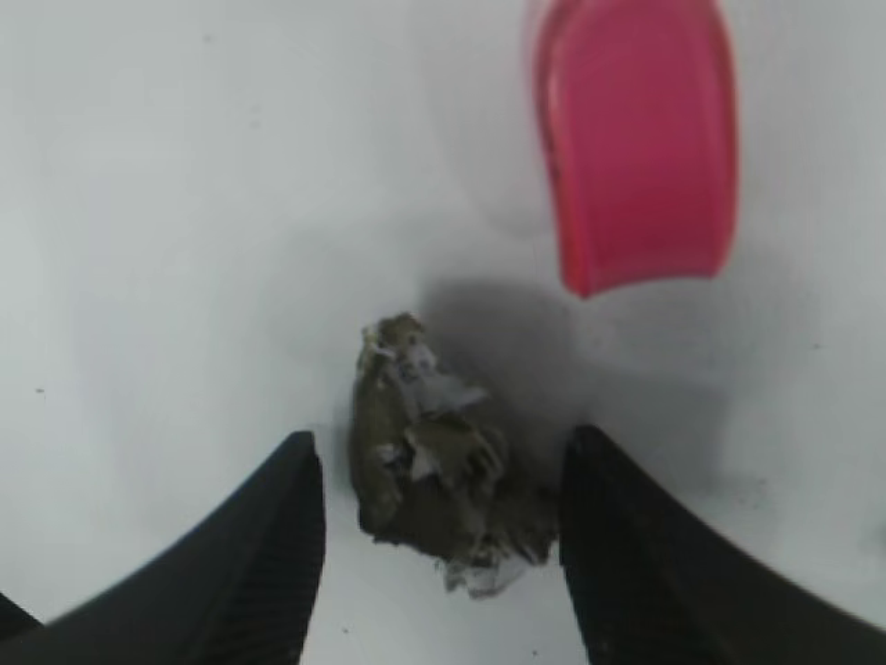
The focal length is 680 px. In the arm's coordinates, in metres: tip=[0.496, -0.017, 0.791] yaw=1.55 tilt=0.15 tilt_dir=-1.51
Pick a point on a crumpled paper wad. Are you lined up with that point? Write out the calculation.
Crumpled paper wad: pixel (436, 473)
Where the gripper would land: (438, 448)
Error right in the picture ≈ 0.002 m
Error up in the picture ≈ 0.008 m, after correcting for the viewing angle (in raw pixels, the point is below the landing spot)
Picture right, in the arm's axes = (cos(yaw), sin(yaw)) = (cos(1.55), sin(1.55)) = (0.021, 1.000)
Picture up, in the arm's axes = (-sin(yaw), cos(yaw)) = (-1.000, 0.021)
Move = error right * picture right + error up * picture up = 0.002 * (0.021, 1.000) + 0.008 * (-1.000, 0.021) = (-0.008, 0.002) m
Goal = tip + move = (0.496, -0.017) + (-0.008, 0.002) = (0.488, -0.015) m
Length of the move = sqrt((-0.008)^2 + 0.002^2) = 0.008 m
Lined up (within 0.02 m)? 0.008 < 0.02, so yes
